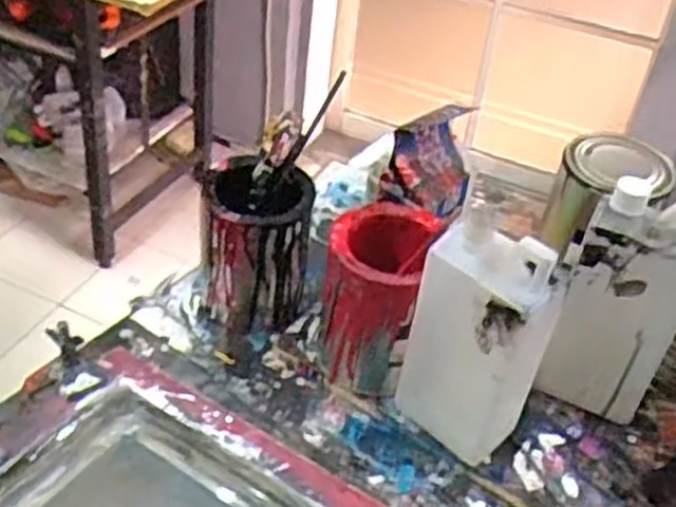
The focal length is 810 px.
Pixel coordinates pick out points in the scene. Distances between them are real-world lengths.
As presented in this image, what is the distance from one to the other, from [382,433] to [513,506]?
0.416 ft

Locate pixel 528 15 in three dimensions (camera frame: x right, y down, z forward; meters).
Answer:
(0.527, -0.660, 2.268)

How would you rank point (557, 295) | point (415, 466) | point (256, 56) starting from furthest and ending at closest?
point (256, 56)
point (415, 466)
point (557, 295)

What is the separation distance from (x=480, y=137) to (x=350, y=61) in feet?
1.49

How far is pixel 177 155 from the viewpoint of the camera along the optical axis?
7.947 feet

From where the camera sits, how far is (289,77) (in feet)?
7.74

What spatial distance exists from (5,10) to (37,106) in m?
0.37

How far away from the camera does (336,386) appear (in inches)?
29.78

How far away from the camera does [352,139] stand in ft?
8.77

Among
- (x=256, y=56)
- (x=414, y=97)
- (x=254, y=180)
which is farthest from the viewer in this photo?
(x=414, y=97)

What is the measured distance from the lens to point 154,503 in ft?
2.11

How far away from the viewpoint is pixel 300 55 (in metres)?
2.31

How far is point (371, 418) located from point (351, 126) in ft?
6.49

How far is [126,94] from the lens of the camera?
2.04 m

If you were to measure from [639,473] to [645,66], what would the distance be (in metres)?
2.12

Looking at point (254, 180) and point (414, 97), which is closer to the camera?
point (254, 180)

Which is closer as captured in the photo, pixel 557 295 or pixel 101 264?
pixel 557 295

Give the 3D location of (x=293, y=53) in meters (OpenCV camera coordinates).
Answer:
(-0.128, -0.570, 2.296)

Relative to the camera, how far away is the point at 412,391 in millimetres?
720

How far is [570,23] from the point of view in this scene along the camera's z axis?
2.31 metres

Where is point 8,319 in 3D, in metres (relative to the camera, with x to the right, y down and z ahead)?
(-0.819, 0.165, 1.969)

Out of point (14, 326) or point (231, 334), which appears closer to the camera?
point (231, 334)

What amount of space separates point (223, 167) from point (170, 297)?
0.500 feet
